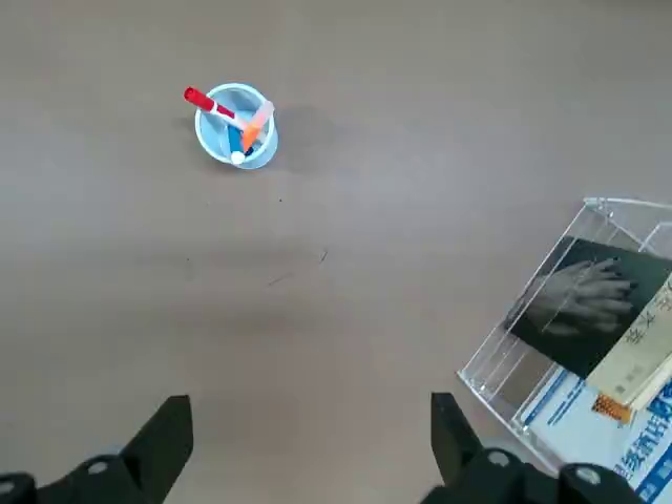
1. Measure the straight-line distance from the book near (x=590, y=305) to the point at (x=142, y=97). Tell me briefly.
25.3 inches or so.
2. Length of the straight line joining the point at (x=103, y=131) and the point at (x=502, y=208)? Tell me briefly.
Close to 22.4 inches.
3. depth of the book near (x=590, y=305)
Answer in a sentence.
It's about 19.3 inches away.
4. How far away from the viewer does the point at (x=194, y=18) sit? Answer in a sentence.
I'd estimate 21.5 inches.
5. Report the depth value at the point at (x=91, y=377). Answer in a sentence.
The camera is 23.1 inches from the point at (x=91, y=377).
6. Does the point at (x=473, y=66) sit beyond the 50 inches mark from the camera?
no
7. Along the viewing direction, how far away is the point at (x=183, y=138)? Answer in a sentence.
I'd estimate 22.1 inches.
